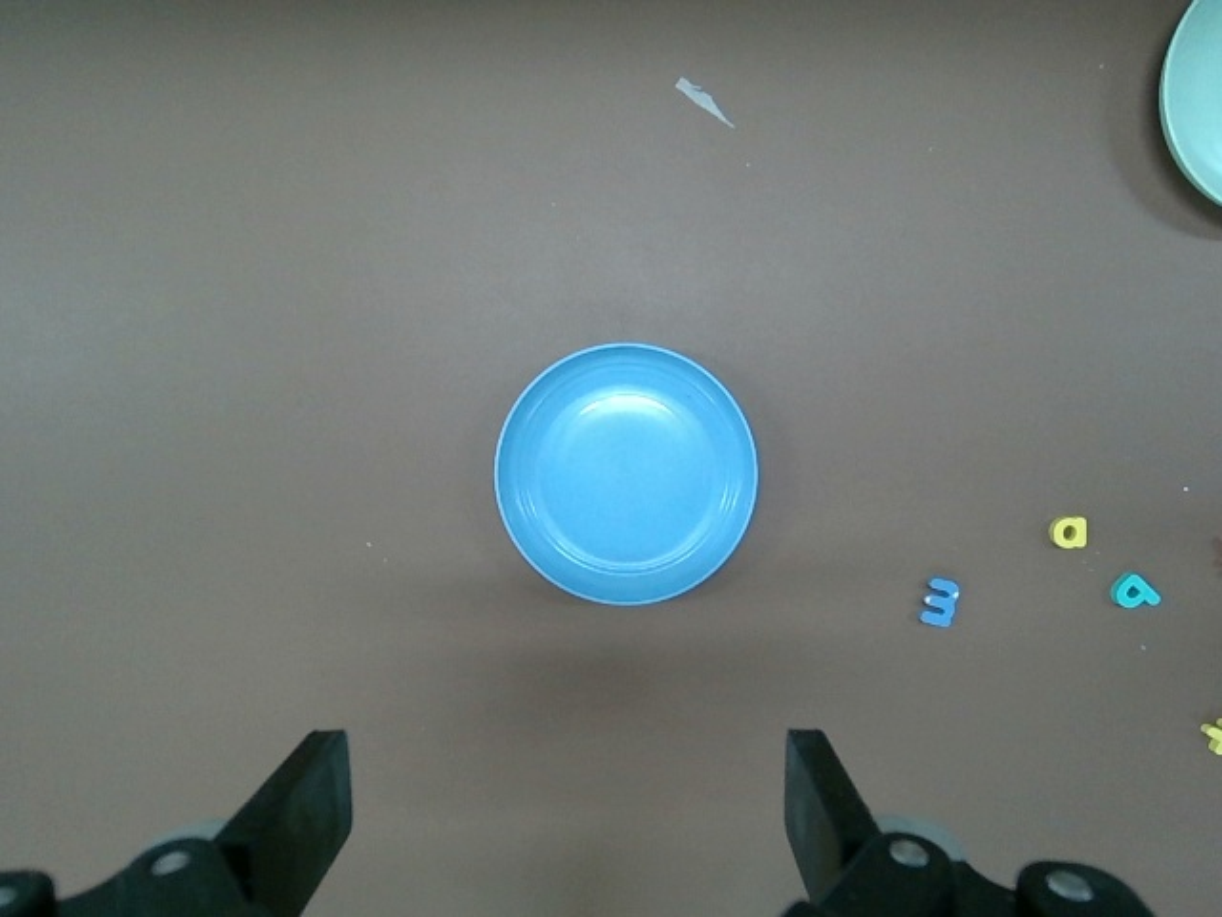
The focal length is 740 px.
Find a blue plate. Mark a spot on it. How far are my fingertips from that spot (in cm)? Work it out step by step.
Where the fingertips would meet: pixel (570, 746), depth ≈ 16.4 cm
Blue plate: pixel (625, 449), depth ≈ 57.1 cm
Ahead = object depth − fingertip depth = 57.1 − 16.4 = 40.7 cm
Right of the fingertips ≈ 1.7 cm
Down from the fingertips ≈ -7.5 cm
Total distance = √(ahead² + right² + down²) = √(40.7² + 1.7² + (-7.5)²) = 41.4 cm
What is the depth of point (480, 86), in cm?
55.9
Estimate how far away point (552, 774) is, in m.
0.601
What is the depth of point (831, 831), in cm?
11.7
